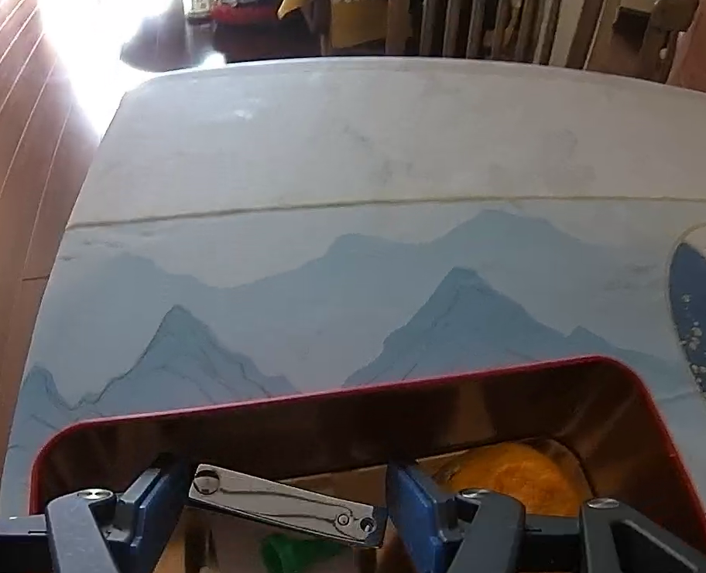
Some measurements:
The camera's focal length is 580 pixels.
Which is the more distant of the red tin @ x=447, y=389 and the nail clipper @ x=288, y=503?
The red tin.

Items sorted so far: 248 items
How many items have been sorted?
248 items

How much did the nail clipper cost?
Can't tell from the photo

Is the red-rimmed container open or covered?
It is open at the top.

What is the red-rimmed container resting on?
The mountain-patterned surface

